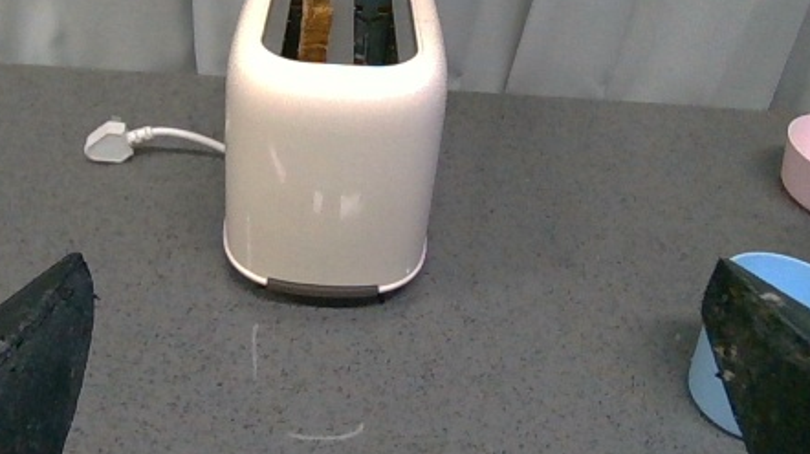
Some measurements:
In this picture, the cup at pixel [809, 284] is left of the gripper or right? Right.
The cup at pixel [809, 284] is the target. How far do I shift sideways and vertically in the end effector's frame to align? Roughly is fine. Right by 0.26 m, then down by 0.20 m.
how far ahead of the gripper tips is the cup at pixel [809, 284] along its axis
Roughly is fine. Roughly 0.23 m.
